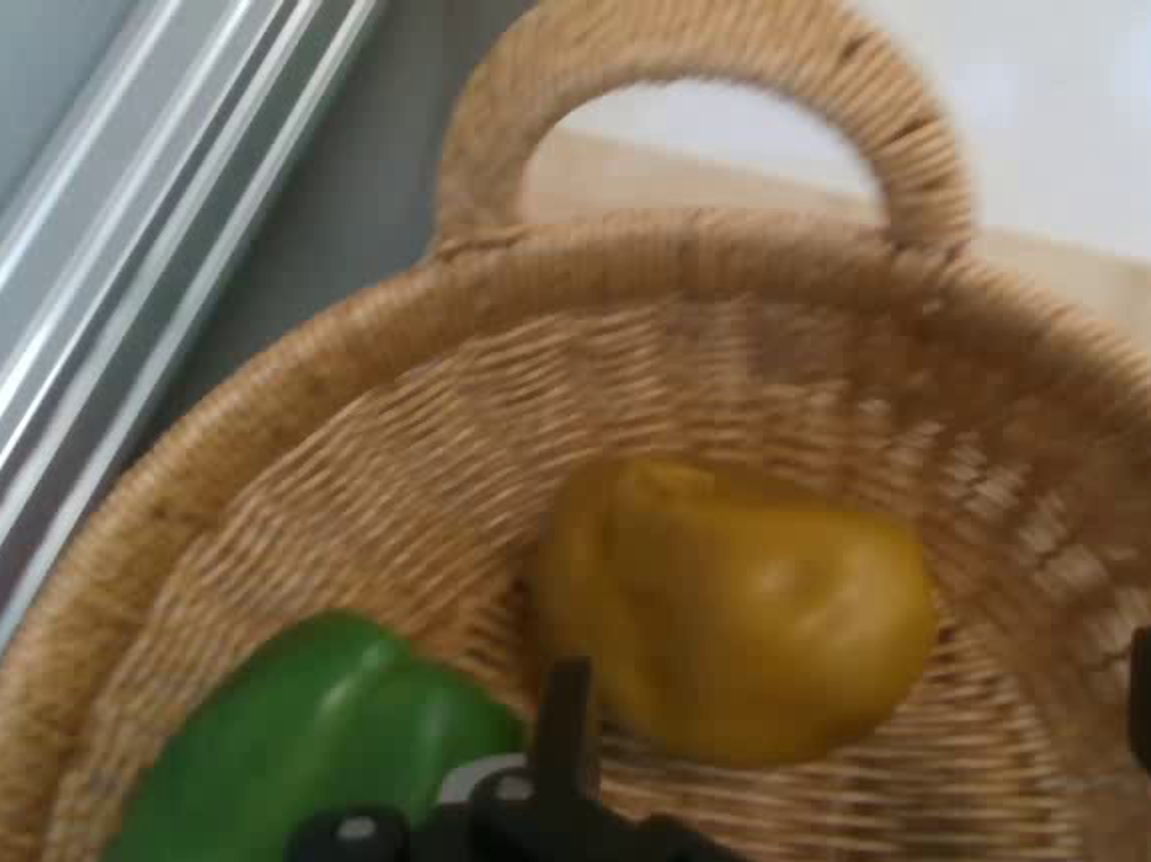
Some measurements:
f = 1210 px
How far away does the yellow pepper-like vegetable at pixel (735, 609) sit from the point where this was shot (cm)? Estimated at 23.5 cm.
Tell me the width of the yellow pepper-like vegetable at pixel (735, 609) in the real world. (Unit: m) I'd say 0.061 m.
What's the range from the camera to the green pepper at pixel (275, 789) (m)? Approximately 0.216 m.
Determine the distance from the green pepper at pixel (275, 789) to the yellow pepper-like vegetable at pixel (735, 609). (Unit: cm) That's roughly 9.0 cm.
